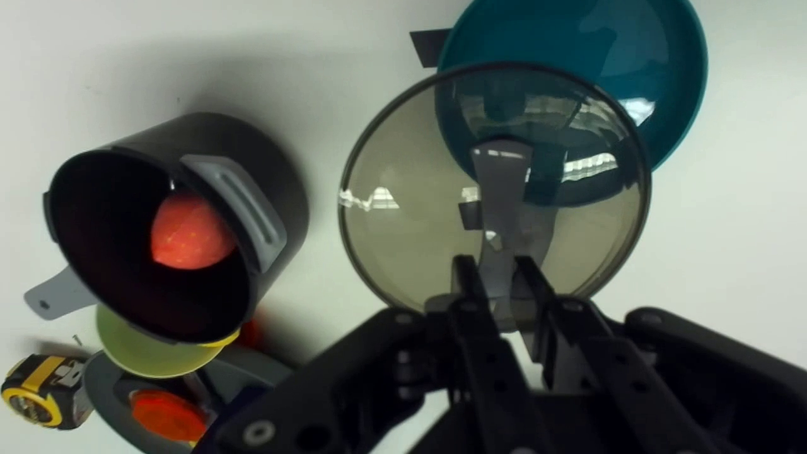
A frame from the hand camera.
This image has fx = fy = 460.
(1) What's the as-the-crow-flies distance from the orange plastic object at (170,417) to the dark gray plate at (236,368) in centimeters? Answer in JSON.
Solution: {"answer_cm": 13.0}
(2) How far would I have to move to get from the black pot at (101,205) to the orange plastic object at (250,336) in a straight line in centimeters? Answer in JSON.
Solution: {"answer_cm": 16.4}
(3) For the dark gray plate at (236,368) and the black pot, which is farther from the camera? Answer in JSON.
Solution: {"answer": "dark gray plate"}
